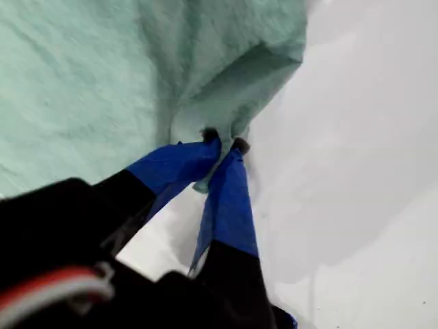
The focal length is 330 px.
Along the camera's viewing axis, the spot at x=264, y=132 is 21.7 cm out.
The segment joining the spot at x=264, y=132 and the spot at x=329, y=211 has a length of 7.6 cm.
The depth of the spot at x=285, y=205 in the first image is 25.0 cm.
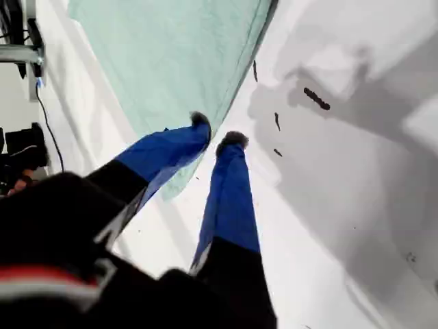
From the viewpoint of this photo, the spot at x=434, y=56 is 10.1 cm away.
